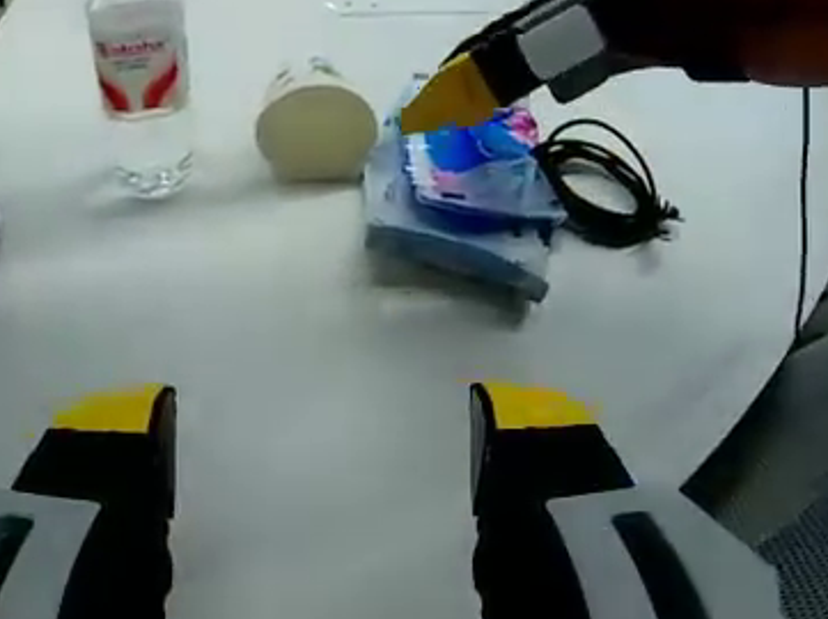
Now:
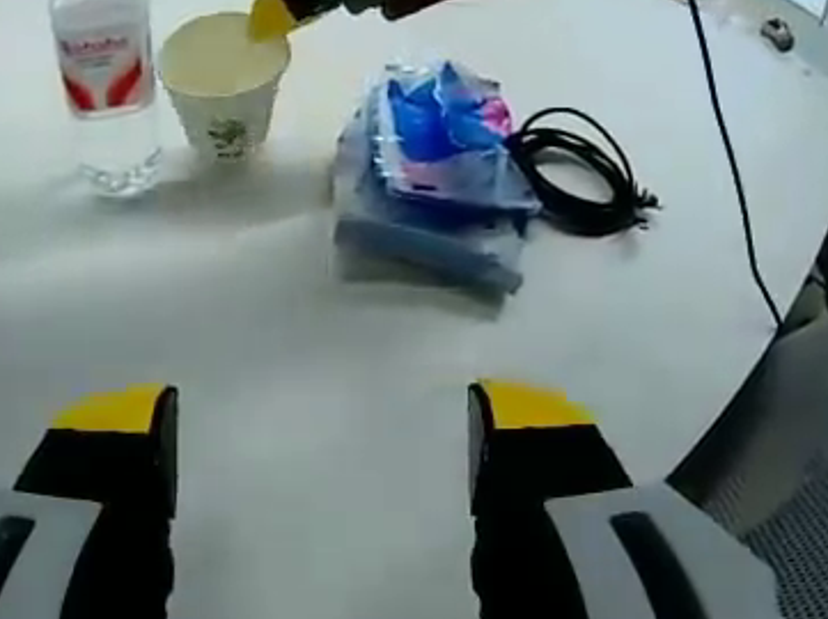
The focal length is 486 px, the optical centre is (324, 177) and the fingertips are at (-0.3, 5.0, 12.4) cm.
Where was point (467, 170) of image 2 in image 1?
[495, 180]
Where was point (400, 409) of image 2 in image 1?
[422, 413]
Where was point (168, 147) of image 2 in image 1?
[201, 151]
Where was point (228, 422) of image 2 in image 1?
[248, 423]
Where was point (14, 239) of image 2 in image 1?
[44, 237]
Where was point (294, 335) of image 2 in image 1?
[317, 339]
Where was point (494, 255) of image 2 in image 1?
[520, 263]
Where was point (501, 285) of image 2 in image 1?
[526, 293]
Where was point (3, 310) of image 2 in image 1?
[30, 307]
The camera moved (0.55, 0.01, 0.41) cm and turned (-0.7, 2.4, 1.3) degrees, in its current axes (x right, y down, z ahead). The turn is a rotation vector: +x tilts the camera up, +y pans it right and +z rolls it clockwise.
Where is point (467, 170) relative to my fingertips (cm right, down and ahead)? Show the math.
In image 1: (495, 180)
Lens distortion: small
Without the rotation = (495, 180) rotated by (0.7, -2.4, -1.3) degrees = (472, 170)
Disparity in x = 472 - 467 = 5 px, too small to triangulate
Depth by eye ≈ 25.8 cm
Right of the camera ≈ 7.8 cm
Down from the camera ≈ -0.4 cm
From the fingertips = (right, down, depth) - fingertips = (7.8, -0.4, 25.8) - (-0.3, 5.0, 12.4) = (8.1, -5.4, 13.4) cm
Is that point where the fingertips would close? no
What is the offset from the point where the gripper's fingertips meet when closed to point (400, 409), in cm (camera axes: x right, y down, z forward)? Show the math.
In image 1: (422, 413)
Lens distortion: too large to triangulate
Depth by eye ≈ 19.0 cm
Right of the camera ≈ 3.2 cm
Down from the camera ≈ 9.9 cm
From the fingertips = (right, down, depth) - fingertips = (3.2, 9.9, 19.0) - (-0.3, 5.0, 12.4) = (3.5, 4.9, 6.6) cm
Is that point where the fingertips would close? no
